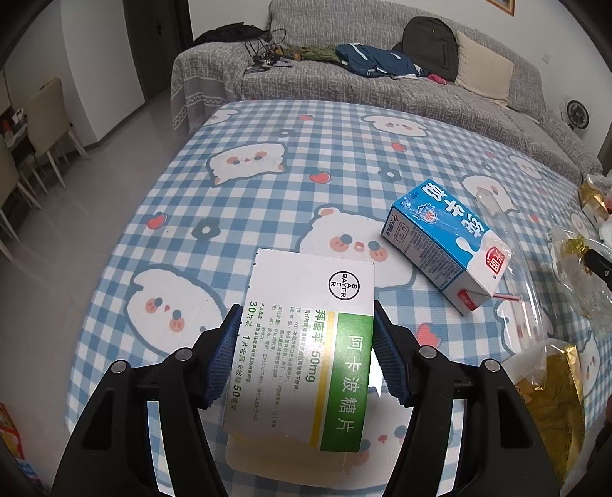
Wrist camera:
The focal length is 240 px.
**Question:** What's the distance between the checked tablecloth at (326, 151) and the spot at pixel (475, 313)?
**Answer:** 0.252 m.

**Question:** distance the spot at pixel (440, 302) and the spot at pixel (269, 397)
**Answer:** 0.156 m.

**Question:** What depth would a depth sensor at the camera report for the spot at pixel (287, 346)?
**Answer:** 0.095 m.

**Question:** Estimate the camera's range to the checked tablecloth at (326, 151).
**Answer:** 0.289 m.

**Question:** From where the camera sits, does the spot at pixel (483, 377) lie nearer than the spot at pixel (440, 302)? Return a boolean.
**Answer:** True

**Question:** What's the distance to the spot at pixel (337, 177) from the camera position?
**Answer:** 0.258 m.

